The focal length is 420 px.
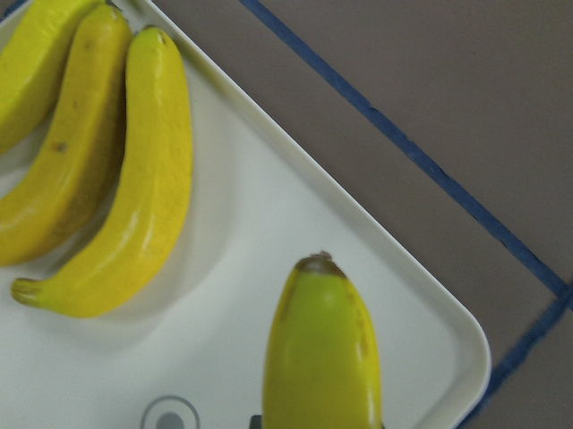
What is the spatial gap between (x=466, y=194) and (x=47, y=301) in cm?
26.2

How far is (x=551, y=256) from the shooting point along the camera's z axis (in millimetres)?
257

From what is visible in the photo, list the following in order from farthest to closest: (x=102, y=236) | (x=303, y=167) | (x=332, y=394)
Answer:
(x=303, y=167) → (x=102, y=236) → (x=332, y=394)

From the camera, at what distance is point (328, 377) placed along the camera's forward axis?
13.6 centimetres

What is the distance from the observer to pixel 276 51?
0.952ft

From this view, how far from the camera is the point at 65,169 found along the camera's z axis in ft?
0.794

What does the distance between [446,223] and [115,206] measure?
0.659 feet

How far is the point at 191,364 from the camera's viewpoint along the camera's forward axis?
251mm

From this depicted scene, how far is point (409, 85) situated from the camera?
0.281m

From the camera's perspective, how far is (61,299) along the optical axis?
0.237 m

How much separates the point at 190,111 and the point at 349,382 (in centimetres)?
19.8

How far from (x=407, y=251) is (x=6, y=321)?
25.5 cm

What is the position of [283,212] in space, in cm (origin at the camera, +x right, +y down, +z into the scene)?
(-0.2, -0.3, 26.7)

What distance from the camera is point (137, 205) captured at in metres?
0.236

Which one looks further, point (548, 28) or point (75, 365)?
point (548, 28)

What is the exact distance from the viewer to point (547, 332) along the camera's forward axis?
24.8 centimetres

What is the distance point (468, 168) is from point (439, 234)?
4.8 cm

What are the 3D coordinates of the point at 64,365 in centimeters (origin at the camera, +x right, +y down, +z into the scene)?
(-13.5, 9.1, 25.3)

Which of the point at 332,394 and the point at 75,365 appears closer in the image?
the point at 332,394

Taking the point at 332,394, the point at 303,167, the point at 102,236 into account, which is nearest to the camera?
the point at 332,394

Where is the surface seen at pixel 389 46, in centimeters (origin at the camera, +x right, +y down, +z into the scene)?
(7.0, -11.8, 28.7)
